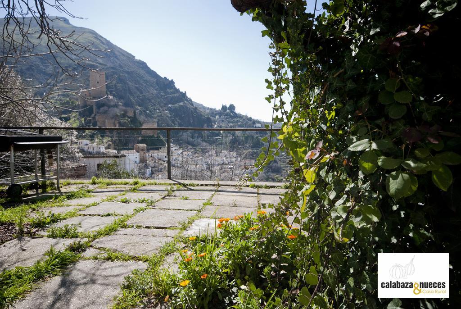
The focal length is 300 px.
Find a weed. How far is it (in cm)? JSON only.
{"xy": [63, 231], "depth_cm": 247.6}
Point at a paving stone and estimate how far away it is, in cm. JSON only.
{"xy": [132, 244], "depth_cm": 229.3}
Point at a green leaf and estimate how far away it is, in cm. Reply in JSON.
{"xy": [398, 184], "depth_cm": 86.8}
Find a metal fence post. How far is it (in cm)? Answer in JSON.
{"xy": [42, 165], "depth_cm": 496.8}
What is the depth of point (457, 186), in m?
0.927
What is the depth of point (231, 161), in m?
5.545
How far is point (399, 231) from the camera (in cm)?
104.0
